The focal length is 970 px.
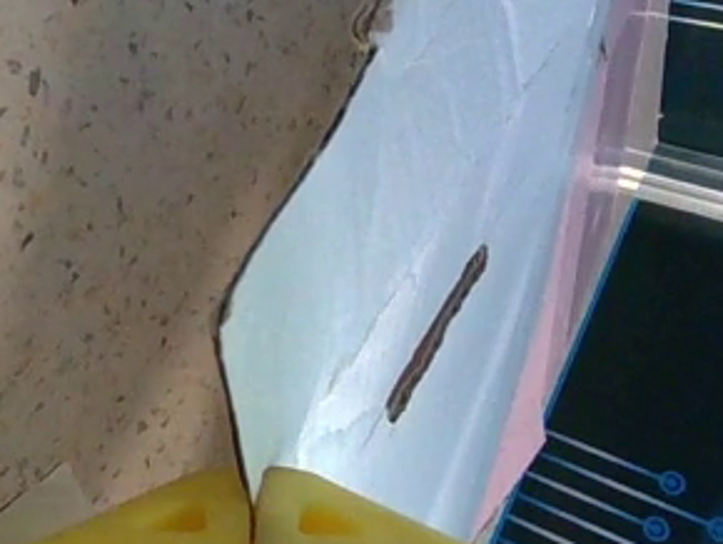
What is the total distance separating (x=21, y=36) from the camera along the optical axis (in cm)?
15.2

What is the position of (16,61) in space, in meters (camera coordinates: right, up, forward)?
(-0.057, 0.035, 0.152)

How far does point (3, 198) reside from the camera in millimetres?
161

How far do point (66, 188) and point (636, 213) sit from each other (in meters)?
0.771

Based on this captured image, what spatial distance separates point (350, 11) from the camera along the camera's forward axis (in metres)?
0.255

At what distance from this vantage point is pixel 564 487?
0.778m

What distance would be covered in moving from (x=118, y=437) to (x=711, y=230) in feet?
2.425

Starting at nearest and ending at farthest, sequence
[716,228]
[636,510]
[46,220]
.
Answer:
[46,220]
[636,510]
[716,228]

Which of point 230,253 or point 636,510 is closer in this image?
point 230,253

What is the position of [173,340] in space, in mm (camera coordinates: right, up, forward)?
(-44, -16, 227)

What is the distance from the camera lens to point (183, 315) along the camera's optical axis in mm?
228

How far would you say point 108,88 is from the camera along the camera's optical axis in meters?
0.176

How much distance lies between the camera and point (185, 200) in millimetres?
213

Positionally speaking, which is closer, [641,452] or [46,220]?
[46,220]

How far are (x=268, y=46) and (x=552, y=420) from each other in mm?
631

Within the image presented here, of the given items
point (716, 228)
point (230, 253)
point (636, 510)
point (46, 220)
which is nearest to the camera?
point (46, 220)

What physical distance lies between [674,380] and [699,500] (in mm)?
94

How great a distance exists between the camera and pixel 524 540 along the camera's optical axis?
0.764 meters

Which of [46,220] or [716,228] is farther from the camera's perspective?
[716,228]

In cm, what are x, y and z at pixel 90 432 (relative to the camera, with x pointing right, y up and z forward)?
(-5.8, -3.5, 20.8)

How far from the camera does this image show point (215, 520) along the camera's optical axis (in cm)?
8.1

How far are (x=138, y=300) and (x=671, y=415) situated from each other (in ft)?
2.157

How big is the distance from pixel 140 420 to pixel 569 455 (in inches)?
24.04
